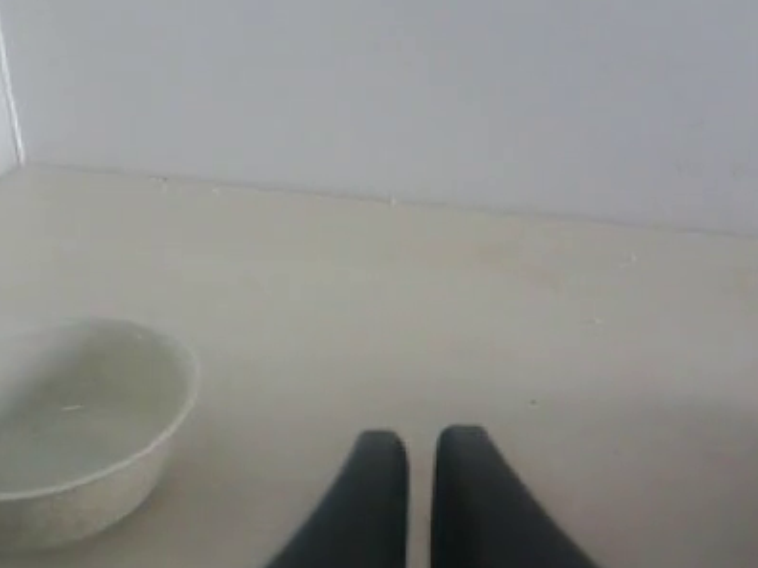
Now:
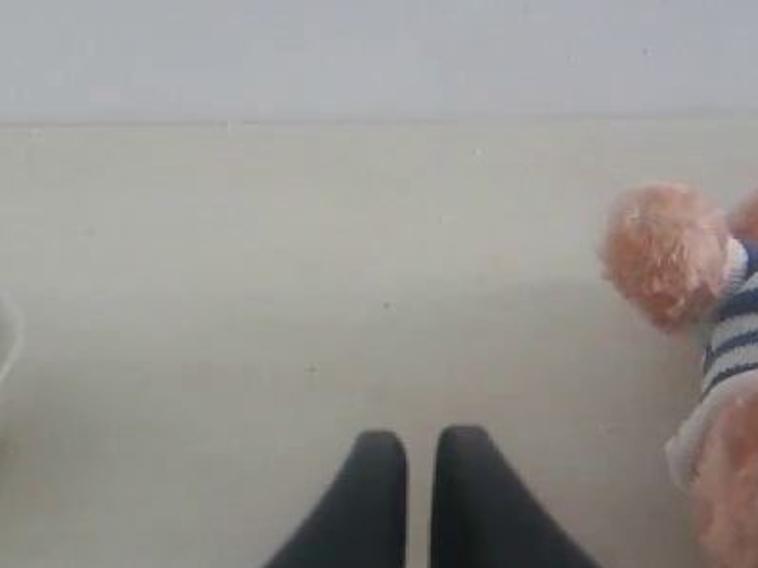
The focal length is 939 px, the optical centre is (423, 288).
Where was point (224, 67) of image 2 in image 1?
[397, 150]
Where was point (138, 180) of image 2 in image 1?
[305, 248]
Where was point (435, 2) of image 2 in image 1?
[609, 111]
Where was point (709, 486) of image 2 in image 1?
out of view
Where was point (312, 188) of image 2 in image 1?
[468, 275]
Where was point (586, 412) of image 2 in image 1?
[733, 545]
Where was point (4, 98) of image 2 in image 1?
[193, 156]
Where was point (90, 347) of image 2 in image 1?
[249, 403]
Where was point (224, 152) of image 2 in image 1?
[387, 230]
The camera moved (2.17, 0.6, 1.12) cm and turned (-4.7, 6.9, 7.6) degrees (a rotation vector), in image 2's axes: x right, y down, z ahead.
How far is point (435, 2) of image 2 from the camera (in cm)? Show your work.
Match in image 1: (609, 111)
Lens distortion: small
Without the rotation = (609, 111) rotated by (4.7, -6.9, -7.6) degrees = (466, 17)
Parallax in x = 466 − 435 = 31 px
Pixels from centre = 466 − 423 = 43 px
Depth = (focal length × move right − pixels from centre × move ahead) / parallax = (939 × 2.17 − 43 × 1.12) / 31 = (2037.63 − 48.16) / 31 = 1989.47 / 31 = 64.2 cm
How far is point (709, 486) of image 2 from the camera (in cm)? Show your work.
Match in image 1: out of view, so can't triangulate
Estimated depth ≈ 23.0 cm
